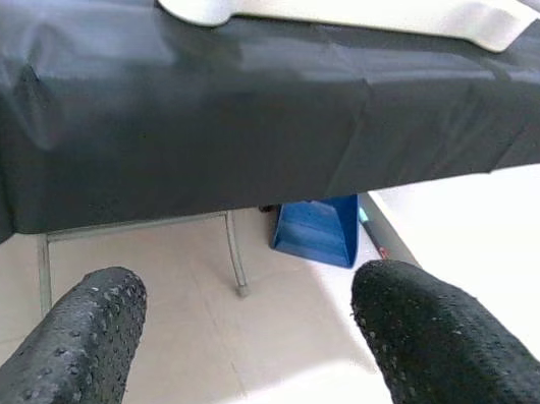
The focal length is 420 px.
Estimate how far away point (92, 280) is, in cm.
8.7
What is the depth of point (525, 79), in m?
0.409
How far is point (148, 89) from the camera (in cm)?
24.3
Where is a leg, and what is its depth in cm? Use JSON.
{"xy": [243, 287], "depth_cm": 101.9}
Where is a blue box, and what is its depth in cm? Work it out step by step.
Pixel: (333, 228)
Opposite edges: (275, 231), (358, 231)
Size in the image = 358 − 275 = 83 px
Actual size ≈ 22.6 cm
Depth = focal length × actual size / size in the image = 420 × 22.6 / 83 = 114.4 cm
